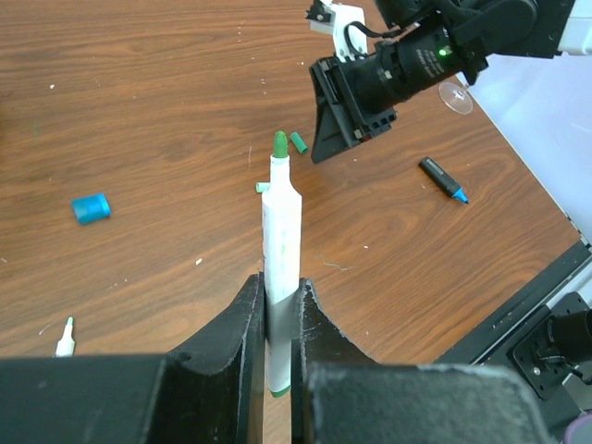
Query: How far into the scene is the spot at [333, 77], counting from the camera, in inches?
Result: About 15.1 in.
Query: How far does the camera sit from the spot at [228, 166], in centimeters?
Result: 45.4 cm from the camera.
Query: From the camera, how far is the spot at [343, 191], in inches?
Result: 19.7 in, roughly.
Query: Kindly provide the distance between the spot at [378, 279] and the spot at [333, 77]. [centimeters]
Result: I'd say 24.8 cm.
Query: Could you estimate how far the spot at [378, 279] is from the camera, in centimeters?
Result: About 45.8 cm from the camera.
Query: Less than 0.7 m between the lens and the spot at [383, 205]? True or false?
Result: true
